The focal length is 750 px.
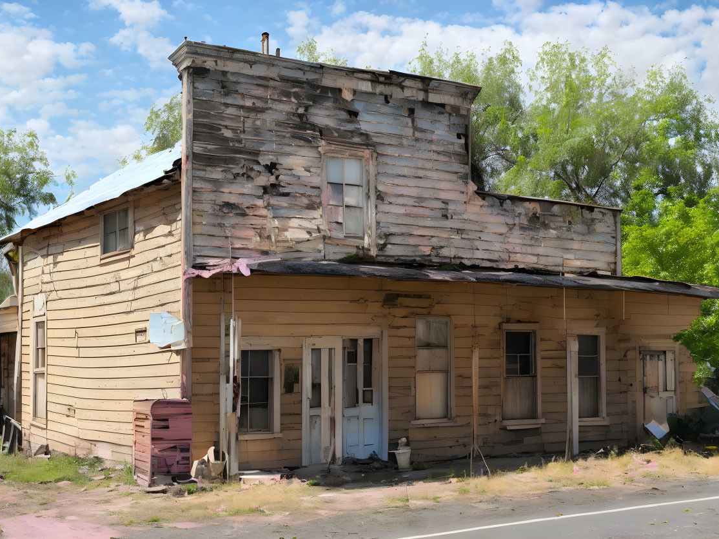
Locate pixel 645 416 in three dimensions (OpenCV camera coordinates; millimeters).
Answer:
(6010, 3099, 15747)

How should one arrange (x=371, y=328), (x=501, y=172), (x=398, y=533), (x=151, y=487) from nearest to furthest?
(x=398, y=533) → (x=151, y=487) → (x=371, y=328) → (x=501, y=172)

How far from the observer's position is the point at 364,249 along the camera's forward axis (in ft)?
44.4

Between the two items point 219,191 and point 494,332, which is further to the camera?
point 494,332

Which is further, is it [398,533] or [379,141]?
[379,141]

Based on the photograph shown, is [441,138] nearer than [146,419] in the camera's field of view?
No

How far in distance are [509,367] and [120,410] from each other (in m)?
7.38

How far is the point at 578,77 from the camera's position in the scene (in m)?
35.8

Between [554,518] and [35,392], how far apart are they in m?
12.7

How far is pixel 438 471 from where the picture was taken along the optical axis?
12.6 metres

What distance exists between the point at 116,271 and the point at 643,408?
1101 centimetres

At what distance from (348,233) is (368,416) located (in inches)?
129

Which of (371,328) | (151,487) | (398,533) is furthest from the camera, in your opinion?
(371,328)

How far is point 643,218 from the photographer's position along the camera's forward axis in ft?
103

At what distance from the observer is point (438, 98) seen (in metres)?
14.7

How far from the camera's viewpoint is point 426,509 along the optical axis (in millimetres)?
9451

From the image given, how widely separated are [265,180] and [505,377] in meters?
6.12

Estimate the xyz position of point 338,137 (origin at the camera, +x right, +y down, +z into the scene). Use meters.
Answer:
(-0.38, -2.37, 13.44)

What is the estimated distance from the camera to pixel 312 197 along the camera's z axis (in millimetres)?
13113

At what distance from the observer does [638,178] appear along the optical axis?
33.4 meters

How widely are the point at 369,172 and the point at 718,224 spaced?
22.1 metres

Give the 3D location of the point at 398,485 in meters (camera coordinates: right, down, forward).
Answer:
(0.59, 3.26, 11.35)

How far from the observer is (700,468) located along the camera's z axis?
12.4m
